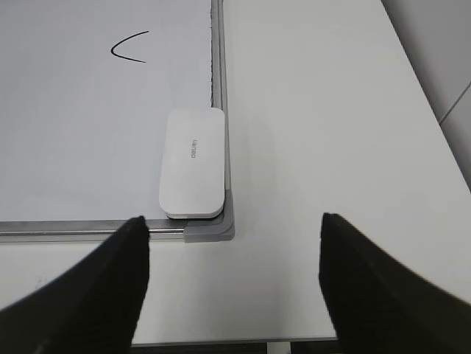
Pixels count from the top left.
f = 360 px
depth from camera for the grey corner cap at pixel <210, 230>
0.324 m

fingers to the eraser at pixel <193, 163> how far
0.231 m

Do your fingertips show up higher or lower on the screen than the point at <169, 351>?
higher

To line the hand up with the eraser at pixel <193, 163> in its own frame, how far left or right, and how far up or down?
0.034 m left, 0.070 m down

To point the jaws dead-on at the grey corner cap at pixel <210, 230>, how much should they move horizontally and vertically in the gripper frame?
0.018 m left, 0.116 m down

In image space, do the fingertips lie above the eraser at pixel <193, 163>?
no

